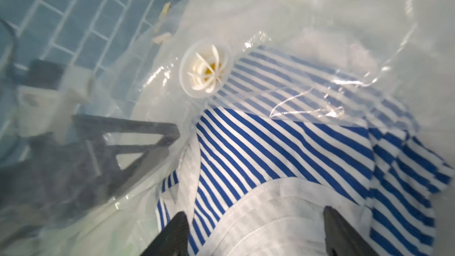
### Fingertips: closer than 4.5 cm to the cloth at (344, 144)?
no

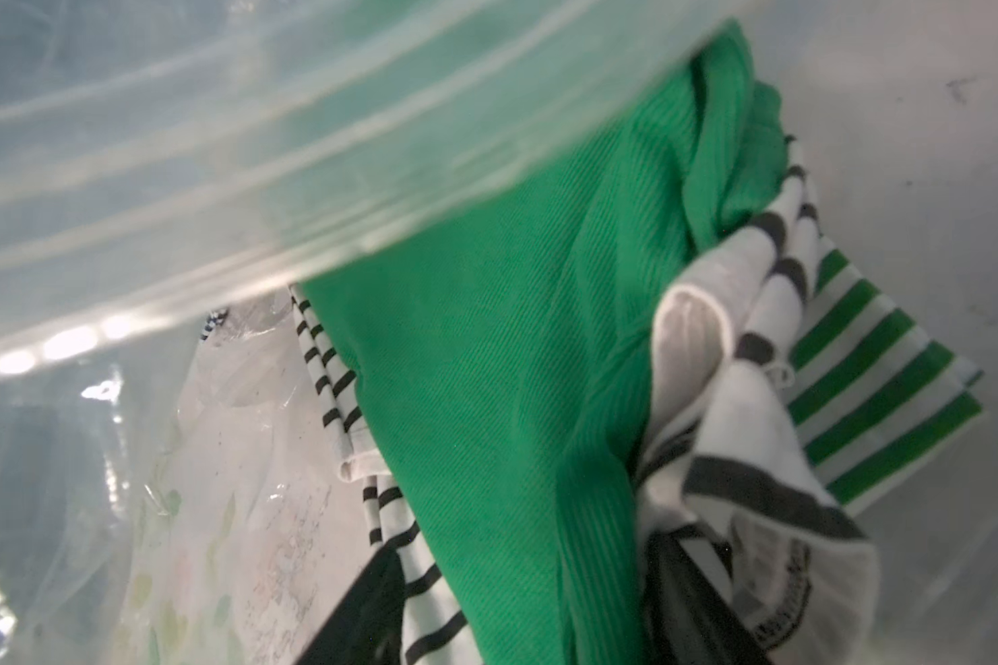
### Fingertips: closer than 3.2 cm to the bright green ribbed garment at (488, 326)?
no

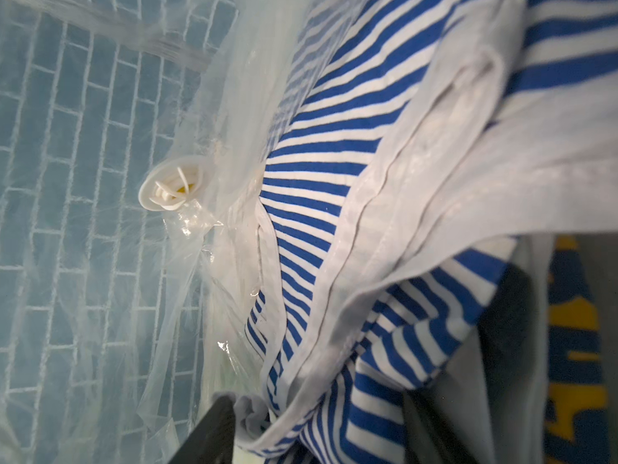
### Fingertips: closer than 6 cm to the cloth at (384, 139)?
no

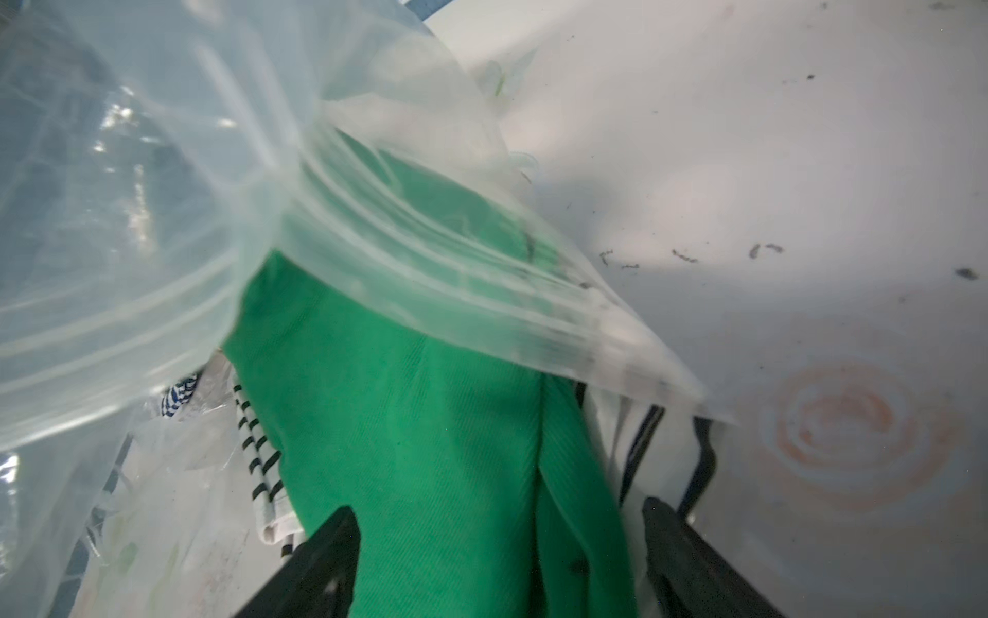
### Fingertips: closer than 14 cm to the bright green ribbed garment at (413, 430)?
yes

